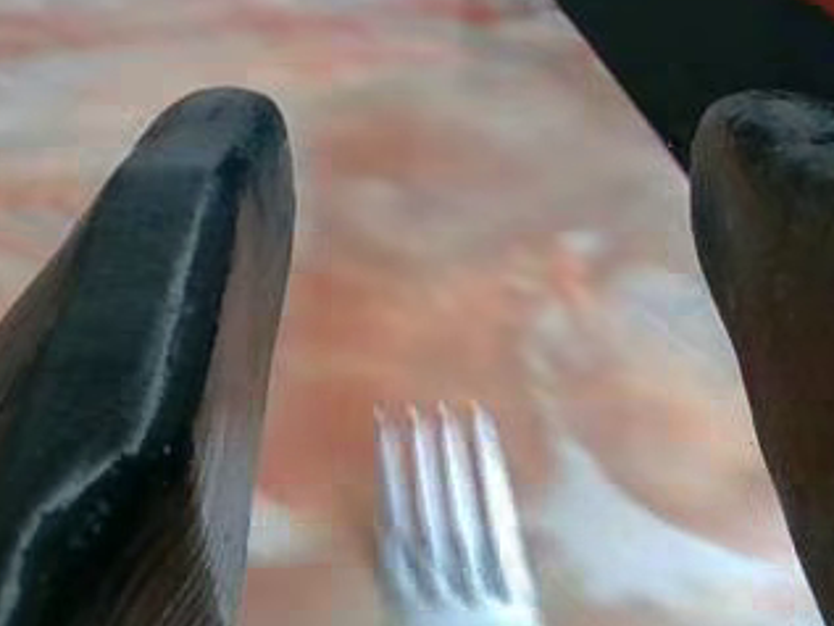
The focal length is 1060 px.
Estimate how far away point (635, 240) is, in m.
0.287
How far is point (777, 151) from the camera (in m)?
0.081
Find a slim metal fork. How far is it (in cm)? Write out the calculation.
Pixel: (453, 574)
Edges: (393, 622), (534, 589)
Apparent size = √((534 - 393)² + (622 - 589)²) = 145 px
Physical size ≈ 2.4 cm
Distance = focal length · physical size / apparent size = 1060 · 2.4 / 145 = 17.5 cm
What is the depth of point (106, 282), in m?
0.065
